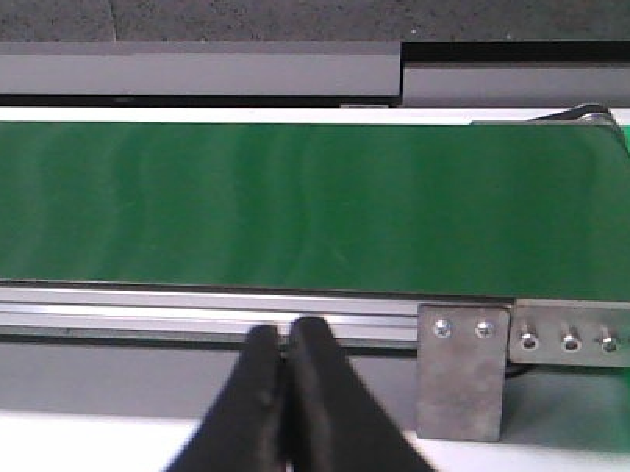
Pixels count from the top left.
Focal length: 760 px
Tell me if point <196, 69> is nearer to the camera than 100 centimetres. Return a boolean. True
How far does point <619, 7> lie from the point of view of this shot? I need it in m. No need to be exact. 0.49 metres.
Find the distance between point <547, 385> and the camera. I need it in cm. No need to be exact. 34 centimetres.
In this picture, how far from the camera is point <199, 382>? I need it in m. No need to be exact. 0.34 metres.
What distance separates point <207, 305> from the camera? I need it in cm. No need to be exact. 29 centimetres.
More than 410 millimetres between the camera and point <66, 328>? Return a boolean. False
